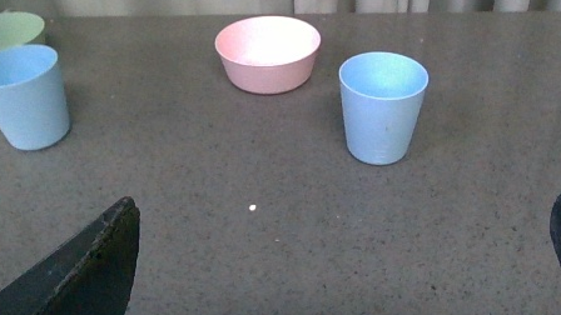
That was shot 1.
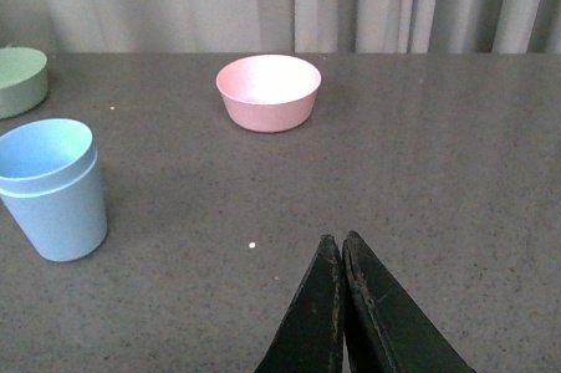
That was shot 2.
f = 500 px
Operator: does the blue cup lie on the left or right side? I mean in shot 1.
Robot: Right
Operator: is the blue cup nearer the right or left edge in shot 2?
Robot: Left
